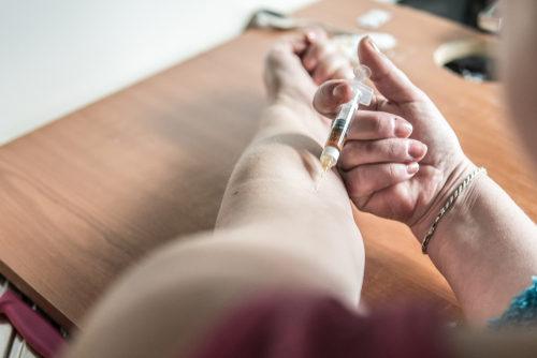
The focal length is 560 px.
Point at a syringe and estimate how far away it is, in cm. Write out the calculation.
Position in the image: (345, 120)
Endpoints: (317, 188), (368, 68)
Size in pixels = √((368 - 317)² + (188 - 68)²) = 130 px
True size ≈ 8.0 cm
Distance from the camera = focal length × true size / size in pixels = 560 × 8.0 / 130 = 34.5 cm
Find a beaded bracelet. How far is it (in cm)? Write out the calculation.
Position in the image: (448, 206)
Endpoints: (421, 251), (477, 168)
Size in pixels = √((477 - 421)² + (251 - 168)²) = 100 px
True size ≈ 6.3 cm
Distance from the camera = focal length × true size / size in pixels = 560 × 6.3 / 100 = 35.3 cm
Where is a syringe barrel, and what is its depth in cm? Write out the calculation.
Position in the image: (343, 123)
Endpoints: (332, 146), (358, 91)
Size in pixels = √((358 - 332)² + (146 - 91)²) = 61 px
True size ≈ 3.7 cm
Distance from the camera = focal length × true size / size in pixels = 560 × 3.7 / 61 = 34.0 cm
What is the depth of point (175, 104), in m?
0.470
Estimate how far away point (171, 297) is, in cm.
21.2
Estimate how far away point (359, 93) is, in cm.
36.4
